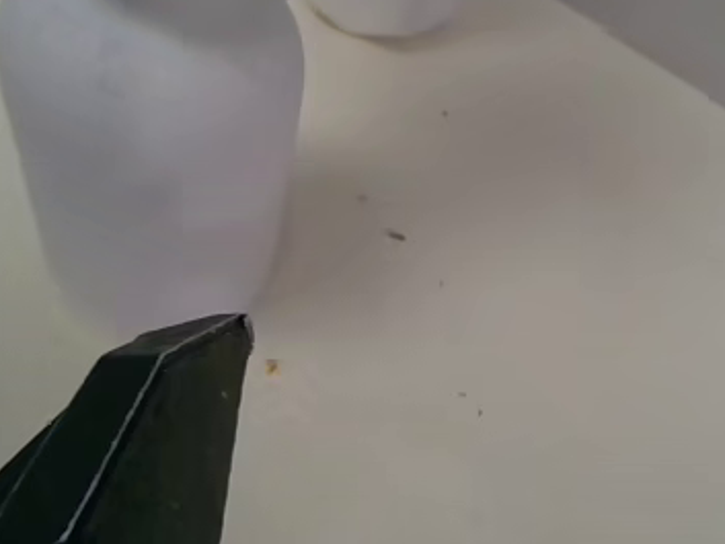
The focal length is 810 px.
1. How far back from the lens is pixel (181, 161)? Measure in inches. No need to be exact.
8 in.
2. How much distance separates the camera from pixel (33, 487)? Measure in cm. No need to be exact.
6 cm.
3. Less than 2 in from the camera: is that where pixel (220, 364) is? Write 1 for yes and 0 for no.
0
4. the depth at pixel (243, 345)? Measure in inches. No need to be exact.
4 in.
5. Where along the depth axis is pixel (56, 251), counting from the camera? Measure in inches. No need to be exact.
10 in.
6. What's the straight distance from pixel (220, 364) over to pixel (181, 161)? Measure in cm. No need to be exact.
13 cm.
